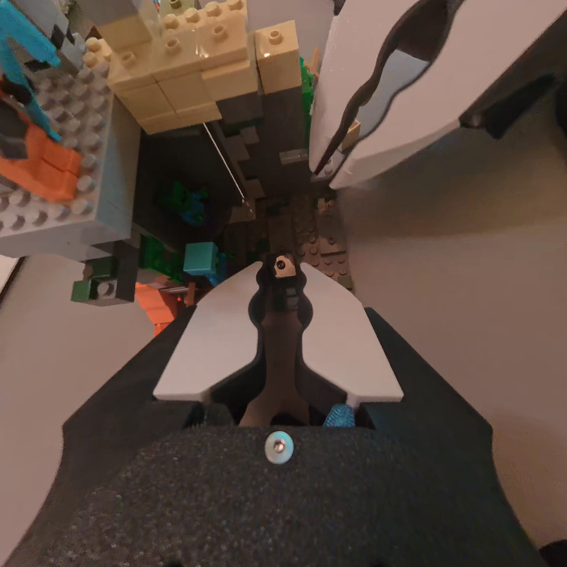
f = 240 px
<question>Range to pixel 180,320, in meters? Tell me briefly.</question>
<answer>Pixel 180,320 lies at roughly 0.086 meters from the camera.</answer>
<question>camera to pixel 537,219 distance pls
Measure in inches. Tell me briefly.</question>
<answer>The distance between the lens and pixel 537,219 is 5.5 inches.</answer>
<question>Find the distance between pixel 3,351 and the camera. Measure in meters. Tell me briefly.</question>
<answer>From the viewpoint of this photo, pixel 3,351 is 0.176 meters away.</answer>
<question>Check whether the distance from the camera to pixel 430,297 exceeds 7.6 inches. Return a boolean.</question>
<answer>False</answer>
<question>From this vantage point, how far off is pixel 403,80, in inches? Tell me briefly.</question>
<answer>Pixel 403,80 is at a depth of 7.2 inches.</answer>
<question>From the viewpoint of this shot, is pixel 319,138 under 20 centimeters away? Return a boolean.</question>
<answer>True</answer>
